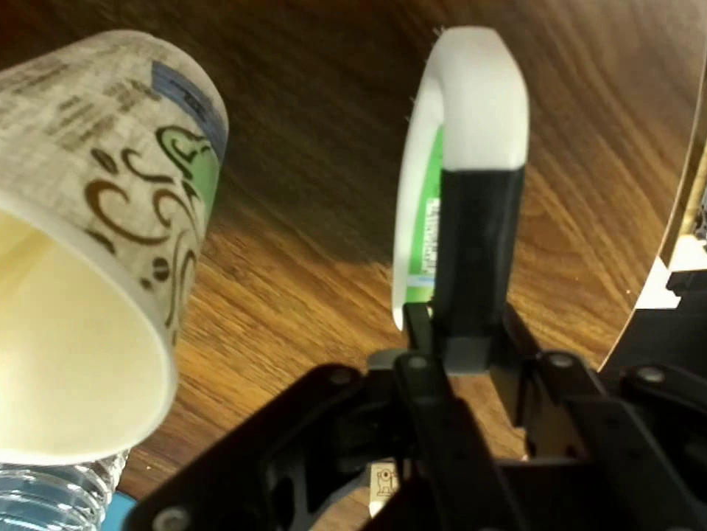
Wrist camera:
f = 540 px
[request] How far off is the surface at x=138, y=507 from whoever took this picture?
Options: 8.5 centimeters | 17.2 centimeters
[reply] 8.5 centimeters
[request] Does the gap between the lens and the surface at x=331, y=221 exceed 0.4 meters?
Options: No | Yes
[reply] No
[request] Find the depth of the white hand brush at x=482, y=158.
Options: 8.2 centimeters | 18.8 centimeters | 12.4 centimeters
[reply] 12.4 centimeters
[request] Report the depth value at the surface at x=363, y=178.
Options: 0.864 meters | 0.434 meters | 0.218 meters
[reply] 0.218 meters
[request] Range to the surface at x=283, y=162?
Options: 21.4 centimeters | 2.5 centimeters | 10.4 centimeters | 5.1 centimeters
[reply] 21.4 centimeters
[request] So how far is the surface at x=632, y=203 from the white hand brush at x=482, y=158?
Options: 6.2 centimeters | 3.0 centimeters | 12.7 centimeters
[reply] 12.7 centimeters
